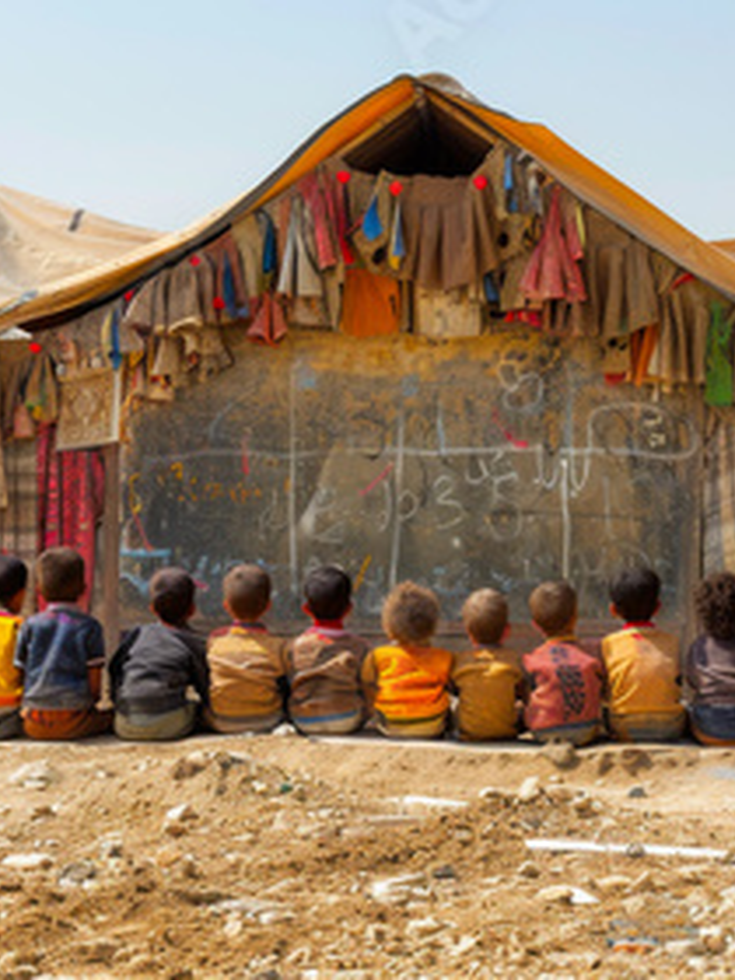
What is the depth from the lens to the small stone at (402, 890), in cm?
394.8
